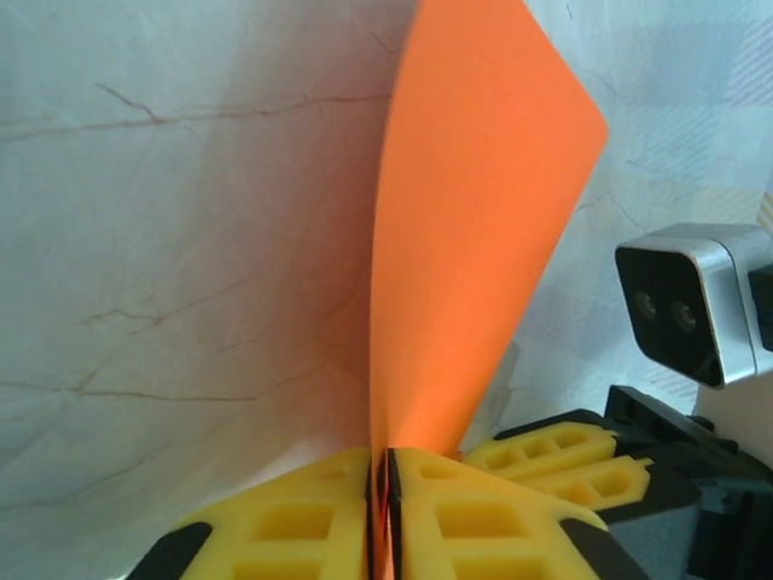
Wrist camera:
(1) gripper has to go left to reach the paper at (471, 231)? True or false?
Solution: False.
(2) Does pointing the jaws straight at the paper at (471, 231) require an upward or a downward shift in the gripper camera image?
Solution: up
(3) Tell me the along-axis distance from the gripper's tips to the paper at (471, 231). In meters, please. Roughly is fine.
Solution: 0.05
